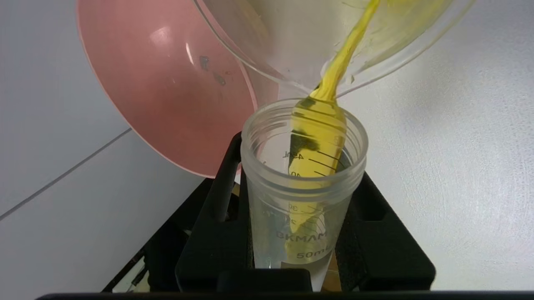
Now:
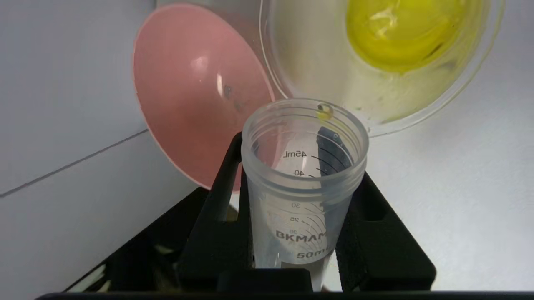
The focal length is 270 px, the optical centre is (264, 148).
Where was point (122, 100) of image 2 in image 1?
[98, 95]
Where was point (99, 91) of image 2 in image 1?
[68, 90]
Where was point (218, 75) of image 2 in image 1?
[187, 45]
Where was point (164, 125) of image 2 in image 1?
[141, 115]
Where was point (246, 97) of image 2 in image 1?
[225, 65]
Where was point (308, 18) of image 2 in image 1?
out of view
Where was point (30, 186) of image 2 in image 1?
[26, 202]
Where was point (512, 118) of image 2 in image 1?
out of view
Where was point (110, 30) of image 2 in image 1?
[56, 17]
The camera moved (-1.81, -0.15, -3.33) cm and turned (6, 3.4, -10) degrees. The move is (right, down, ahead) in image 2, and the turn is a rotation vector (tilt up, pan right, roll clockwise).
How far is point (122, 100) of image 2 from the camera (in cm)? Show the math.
In image 1: (98, 95)
Lens distortion: small
Corrected for the turn = (98, 95) rotated by (-6, -3.4, 10) degrees = (89, 93)
Shift in x = 89 - 122 = -33 px
Pixels from centre = 89 - 264 = -175 px
Depth = (focal length × move right - pixels from centre × move ahead) / shift = (270 × (-1.81) - (-175) × (-3.33)) / (-33) = (-488.7 - 582.75) / (-33) = -1071.45 / (-33) = 32.5 cm
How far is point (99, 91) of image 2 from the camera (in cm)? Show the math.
In image 1: (68, 90)
Lens distortion: small
Corrected for the turn = (68, 90) rotated by (-6, -3.4, 10) degrees = (59, 82)
Shift in x = 59 - 99 = -40 px
Pixels from centre = 59 - 264 = -205 px
Depth = (focal length × move right - pixels from centre × move ahead) / shift = (270 × (-1.81) - (-205) × (-3.33)) / (-40) = (-488.7 - 682.65) / (-40) = -1171.35 / (-40) = 29.3 cm
